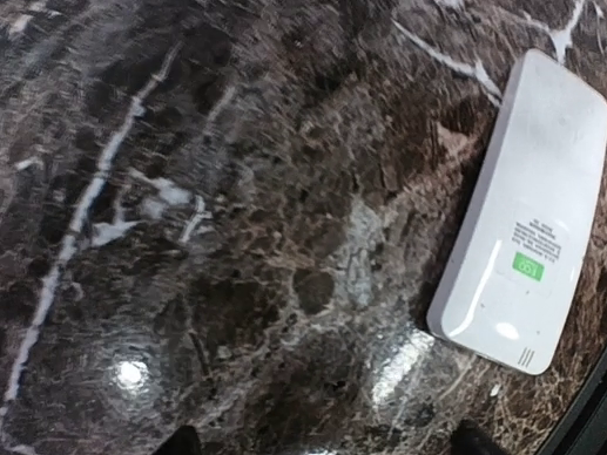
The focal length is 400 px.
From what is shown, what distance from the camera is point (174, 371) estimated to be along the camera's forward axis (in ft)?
0.46

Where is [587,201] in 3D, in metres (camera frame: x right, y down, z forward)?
(0.121, -0.012, 0.142)

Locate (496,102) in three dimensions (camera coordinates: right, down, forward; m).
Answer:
(0.088, -0.058, 0.164)

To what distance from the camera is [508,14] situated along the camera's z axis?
0.17m

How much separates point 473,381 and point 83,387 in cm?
15.8

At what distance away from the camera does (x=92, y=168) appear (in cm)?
14.9

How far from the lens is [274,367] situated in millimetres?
143

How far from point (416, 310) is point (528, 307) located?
44mm

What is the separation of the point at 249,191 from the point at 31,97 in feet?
0.38

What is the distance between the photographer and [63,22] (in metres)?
0.16

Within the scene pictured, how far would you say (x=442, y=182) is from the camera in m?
0.16

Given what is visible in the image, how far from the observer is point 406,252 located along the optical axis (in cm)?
15.2

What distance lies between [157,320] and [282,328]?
4.7 centimetres

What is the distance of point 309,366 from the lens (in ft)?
0.47

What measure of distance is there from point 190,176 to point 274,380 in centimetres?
8.3

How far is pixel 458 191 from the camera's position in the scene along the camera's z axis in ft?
0.51

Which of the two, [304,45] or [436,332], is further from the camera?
[304,45]

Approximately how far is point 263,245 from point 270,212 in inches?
0.50

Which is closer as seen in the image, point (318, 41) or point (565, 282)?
point (565, 282)

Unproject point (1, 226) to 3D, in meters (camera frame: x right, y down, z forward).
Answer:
(-0.133, -0.001, 0.143)

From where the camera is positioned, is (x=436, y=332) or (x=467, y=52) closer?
(x=436, y=332)
